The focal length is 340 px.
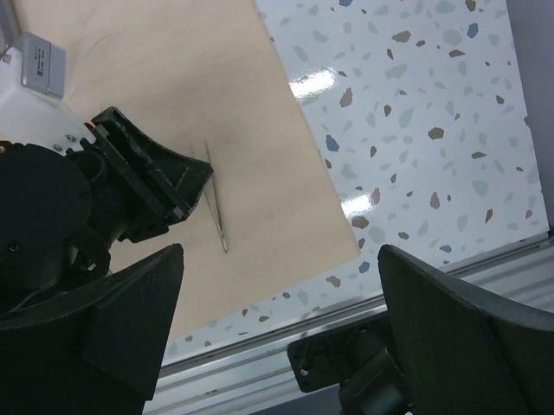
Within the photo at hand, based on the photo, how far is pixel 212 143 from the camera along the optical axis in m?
0.382

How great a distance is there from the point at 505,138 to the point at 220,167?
0.336 m

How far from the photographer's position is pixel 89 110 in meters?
0.368

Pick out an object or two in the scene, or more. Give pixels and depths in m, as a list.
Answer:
- tweezers (216, 207): 0.395 m

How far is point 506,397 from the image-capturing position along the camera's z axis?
0.067 metres

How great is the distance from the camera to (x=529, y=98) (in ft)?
1.282

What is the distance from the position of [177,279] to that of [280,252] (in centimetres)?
27.4

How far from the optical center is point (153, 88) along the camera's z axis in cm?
36.7

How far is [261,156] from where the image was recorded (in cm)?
38.8

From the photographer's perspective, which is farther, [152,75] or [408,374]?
[152,75]

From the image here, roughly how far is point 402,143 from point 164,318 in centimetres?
34.6

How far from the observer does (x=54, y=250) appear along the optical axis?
0.163 meters

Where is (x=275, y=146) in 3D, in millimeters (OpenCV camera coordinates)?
(-9, -75, 386)

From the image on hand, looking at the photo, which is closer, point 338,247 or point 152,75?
point 152,75

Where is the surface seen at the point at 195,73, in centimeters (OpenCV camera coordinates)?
(-9.6, -15.1, 36.7)

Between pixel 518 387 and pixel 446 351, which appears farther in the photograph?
pixel 446 351

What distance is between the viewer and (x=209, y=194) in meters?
0.392

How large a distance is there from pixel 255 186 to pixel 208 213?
6.4cm
